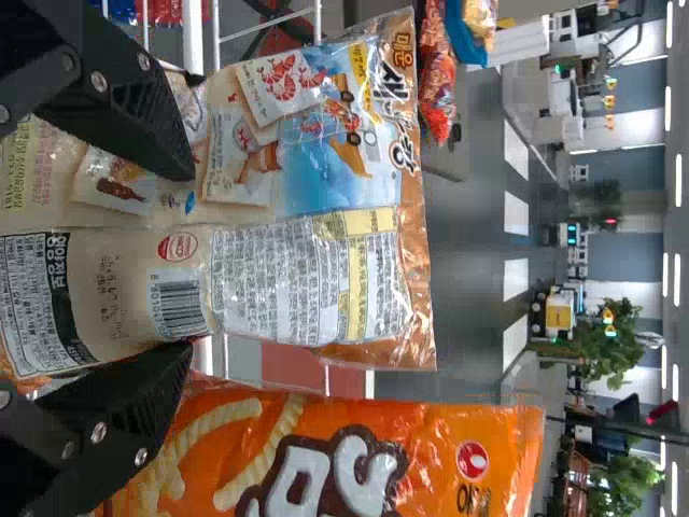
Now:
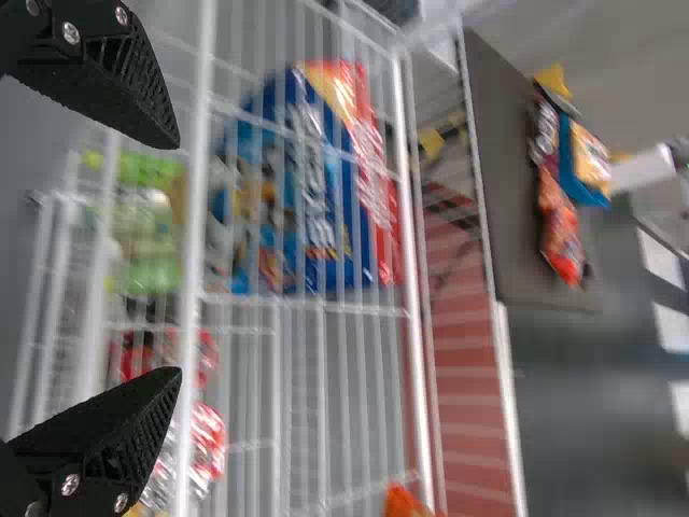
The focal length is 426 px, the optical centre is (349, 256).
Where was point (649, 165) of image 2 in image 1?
[529, 41]
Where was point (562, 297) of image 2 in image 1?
[429, 155]
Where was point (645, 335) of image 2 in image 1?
[493, 218]
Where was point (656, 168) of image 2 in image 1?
[533, 46]
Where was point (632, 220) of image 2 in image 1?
[500, 108]
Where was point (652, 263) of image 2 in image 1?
[510, 155]
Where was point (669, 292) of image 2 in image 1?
[518, 181]
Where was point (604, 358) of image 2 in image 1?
[457, 235]
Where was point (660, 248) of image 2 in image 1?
[518, 141]
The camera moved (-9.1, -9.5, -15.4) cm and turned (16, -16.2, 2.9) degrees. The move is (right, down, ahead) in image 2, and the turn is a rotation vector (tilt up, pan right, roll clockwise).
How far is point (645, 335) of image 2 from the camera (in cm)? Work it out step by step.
Same point in image 1: (493, 218)
Lens distortion: small
Corrected for the turn = (493, 218) rotated by (-16, 16.2, -2.9) degrees = (650, 330)
Parallax in x = 650 - 645 = 5 px, too small to triangulate
Depth by eye ≈ 416.2 cm
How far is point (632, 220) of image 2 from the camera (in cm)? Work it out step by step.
Same point in image 1: (500, 108)
Lens distortion: small
Corrected for the turn = (500, 108) rotated by (-16, 16.2, -2.9) degrees = (634, 210)
Parallax in y = 210 - 220 = -10 px
Pixels from centre = 210 - 256 = -46 px
Depth = (focal length * move down - pixels from centre * move ahead) / parallax = (426 * (-9.5) - (-46) * (-15.4)) / (-10) = (-4047 - 708.4) / (-10) = -4755.4 / (-10) = 475.5 cm
